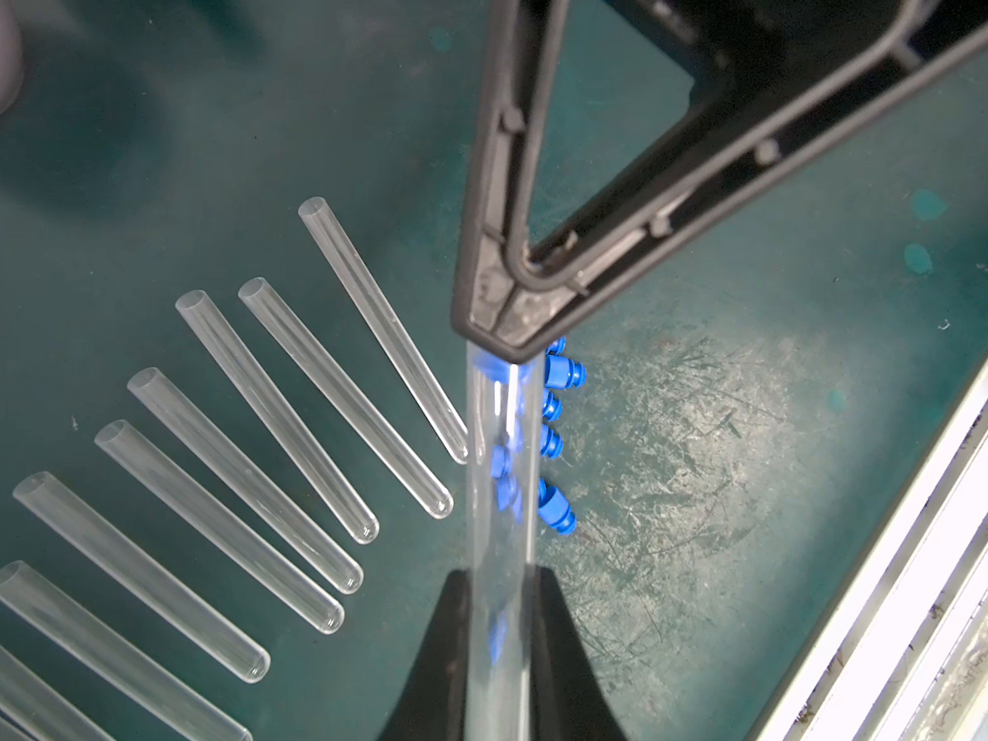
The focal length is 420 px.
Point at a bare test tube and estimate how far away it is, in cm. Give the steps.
Pixel: (257, 292)
Endpoints: (247, 282), (448, 514)
Size in pixels = √((448 - 247)² + (514 - 282)²) = 307 px
Actual size ≈ 15.5 cm
Depth = focal length · actual size / size in pixels = 420 · 15.5 / 307 = 21.2 cm
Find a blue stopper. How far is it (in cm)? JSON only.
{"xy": [557, 513], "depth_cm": 20.7}
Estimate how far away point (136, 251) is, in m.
0.22
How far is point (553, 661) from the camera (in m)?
0.06
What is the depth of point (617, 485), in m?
0.22
